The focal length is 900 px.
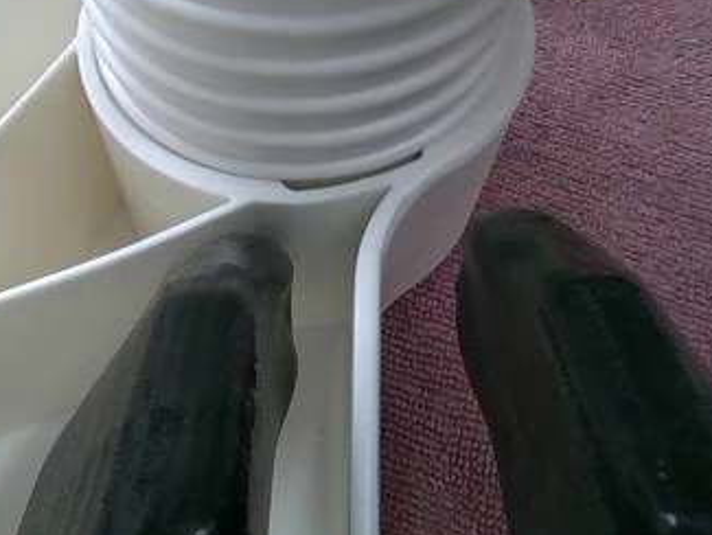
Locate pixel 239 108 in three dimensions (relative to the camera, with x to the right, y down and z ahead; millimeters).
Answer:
(-11, -15, 83)

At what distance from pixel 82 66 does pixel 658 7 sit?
10.9 centimetres

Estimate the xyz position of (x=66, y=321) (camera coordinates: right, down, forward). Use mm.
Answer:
(-34, 6, 103)

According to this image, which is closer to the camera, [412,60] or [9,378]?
[412,60]

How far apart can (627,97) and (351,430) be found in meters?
0.088

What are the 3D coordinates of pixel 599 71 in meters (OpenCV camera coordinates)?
(0.042, -0.034, 0.155)

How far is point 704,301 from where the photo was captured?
13.8 cm

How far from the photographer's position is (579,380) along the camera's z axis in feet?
0.223

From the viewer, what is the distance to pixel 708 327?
137 mm

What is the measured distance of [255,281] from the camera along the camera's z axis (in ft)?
0.283

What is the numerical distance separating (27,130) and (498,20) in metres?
0.064

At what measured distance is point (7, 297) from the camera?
0.324ft

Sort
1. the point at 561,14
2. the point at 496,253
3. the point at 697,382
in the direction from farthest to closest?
the point at 561,14 > the point at 496,253 > the point at 697,382

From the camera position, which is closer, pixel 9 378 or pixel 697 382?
pixel 697 382

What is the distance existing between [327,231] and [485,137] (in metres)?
0.020

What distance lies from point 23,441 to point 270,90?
0.230 ft

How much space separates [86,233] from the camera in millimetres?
127

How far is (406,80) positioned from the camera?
8.4 centimetres

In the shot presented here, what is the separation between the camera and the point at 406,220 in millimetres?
101

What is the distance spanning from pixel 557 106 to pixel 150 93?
0.084 metres

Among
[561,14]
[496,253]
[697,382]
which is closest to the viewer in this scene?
[697,382]

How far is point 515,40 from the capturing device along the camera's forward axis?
10.2 centimetres

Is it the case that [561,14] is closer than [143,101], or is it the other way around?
[143,101]
